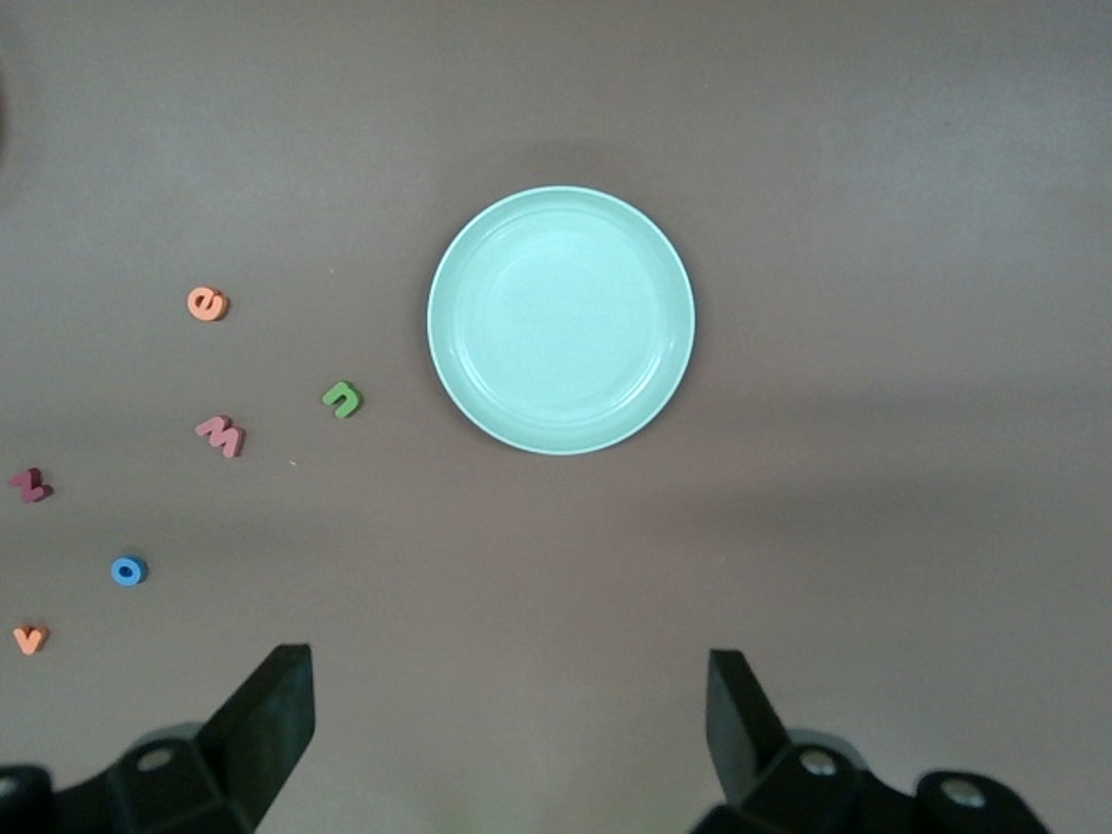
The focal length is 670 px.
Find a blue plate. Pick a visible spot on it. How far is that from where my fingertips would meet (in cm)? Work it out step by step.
Where the fingertips would meet: at (516, 664), depth ≈ 16.4 cm
Blue plate: at (562, 308), depth ≈ 51.7 cm
Forward = object depth - fingertip depth = 51.7 - 16.4 = 35.3 cm
Right of the fingertips ≈ 1.2 cm
Down from the fingertips ≈ -14.5 cm
Total distance = sqrt(forward^2 + right^2 + down^2) = sqrt(35.3^2 + 1.2^2 + (-14.5)^2) = 38.2 cm
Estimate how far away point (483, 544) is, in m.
0.566
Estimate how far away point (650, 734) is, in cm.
60.8
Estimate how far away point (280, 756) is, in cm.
13.4
